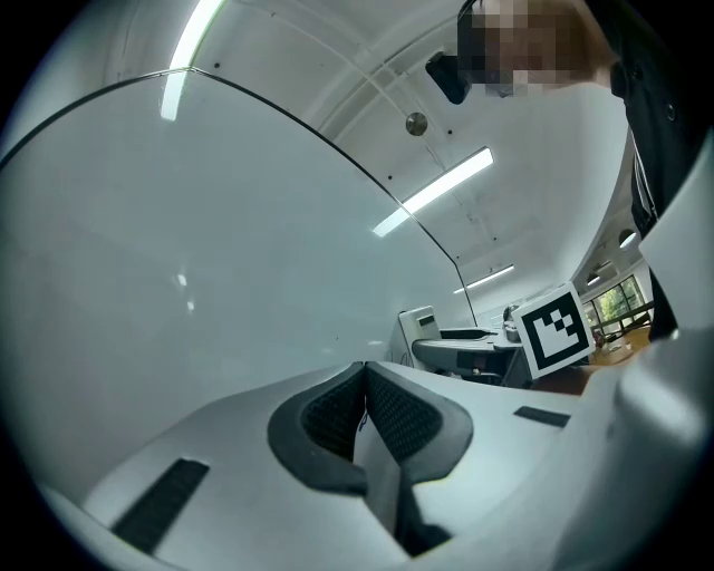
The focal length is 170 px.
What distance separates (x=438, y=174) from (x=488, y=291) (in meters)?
3.663

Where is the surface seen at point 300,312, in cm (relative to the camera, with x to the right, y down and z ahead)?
(-5.2, 2.6, 14.0)

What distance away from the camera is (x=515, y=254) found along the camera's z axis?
341.1cm

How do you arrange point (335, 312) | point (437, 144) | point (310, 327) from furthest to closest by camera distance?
point (437, 144) > point (335, 312) > point (310, 327)

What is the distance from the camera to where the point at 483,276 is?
408.2 centimetres

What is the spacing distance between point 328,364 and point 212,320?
3.84 inches

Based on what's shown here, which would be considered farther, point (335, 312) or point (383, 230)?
point (383, 230)

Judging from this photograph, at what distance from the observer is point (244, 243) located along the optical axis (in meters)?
0.126

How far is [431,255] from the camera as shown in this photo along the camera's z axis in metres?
0.510

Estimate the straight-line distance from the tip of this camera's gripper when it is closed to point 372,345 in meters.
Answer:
0.076

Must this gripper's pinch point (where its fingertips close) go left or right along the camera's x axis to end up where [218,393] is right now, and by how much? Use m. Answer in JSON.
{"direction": "left", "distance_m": 0.097}

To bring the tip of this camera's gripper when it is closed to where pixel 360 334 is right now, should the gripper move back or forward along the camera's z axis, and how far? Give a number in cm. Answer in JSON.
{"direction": "forward", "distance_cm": 6.8}

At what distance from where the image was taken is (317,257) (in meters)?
0.179

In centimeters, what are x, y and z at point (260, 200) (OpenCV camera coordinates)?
(-10.5, -8.8, 15.2)

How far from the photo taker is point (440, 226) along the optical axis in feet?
9.857

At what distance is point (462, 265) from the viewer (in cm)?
419.4

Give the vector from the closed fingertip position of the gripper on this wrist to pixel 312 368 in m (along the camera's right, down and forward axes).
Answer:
(-0.047, 0.017, 0.017)

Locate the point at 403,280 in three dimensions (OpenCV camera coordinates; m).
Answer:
(0.078, -0.006, 0.301)

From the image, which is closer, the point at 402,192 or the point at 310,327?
the point at 310,327

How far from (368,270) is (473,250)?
447.5 centimetres

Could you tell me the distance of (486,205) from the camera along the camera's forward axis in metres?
2.516

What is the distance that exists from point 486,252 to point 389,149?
3615 millimetres

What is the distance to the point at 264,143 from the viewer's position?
0.608ft

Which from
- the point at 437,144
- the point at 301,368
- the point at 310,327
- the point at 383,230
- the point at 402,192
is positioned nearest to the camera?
the point at 301,368

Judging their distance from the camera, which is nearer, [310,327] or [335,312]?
[310,327]

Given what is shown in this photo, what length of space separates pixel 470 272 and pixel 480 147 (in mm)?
3368

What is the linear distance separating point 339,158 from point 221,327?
0.393m
